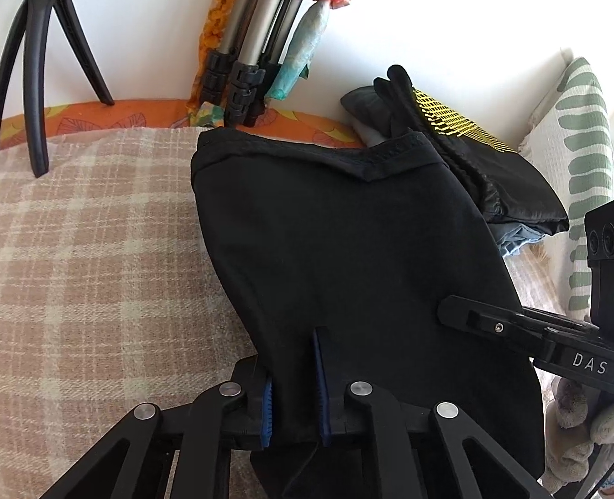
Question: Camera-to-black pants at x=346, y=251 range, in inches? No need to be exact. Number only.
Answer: 6

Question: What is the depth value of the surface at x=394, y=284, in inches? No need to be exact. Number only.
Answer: 6

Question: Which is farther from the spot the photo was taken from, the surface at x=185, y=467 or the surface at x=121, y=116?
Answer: surface at x=121, y=116

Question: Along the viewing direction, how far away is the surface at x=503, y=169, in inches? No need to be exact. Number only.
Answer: 11

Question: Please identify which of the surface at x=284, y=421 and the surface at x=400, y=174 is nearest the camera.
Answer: surface at x=284, y=421

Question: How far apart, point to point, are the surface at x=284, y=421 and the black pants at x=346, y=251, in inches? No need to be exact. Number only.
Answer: 3

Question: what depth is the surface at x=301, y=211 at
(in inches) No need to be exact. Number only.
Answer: 5

